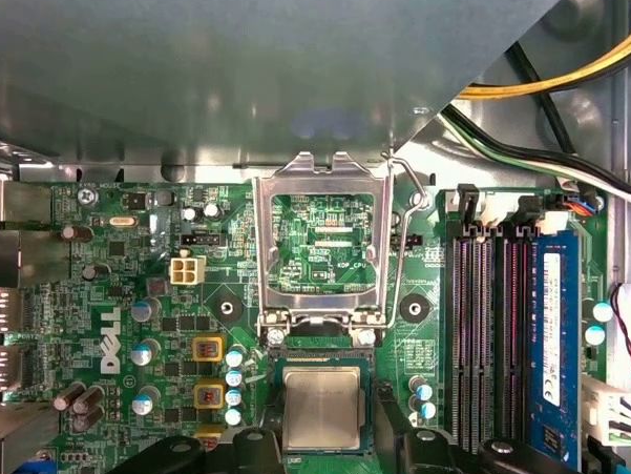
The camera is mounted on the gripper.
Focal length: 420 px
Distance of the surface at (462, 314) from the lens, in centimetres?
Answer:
16.6
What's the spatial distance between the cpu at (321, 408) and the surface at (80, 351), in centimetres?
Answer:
9.9
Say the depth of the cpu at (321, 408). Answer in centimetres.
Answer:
15.9
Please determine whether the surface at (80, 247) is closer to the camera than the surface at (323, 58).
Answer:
No.
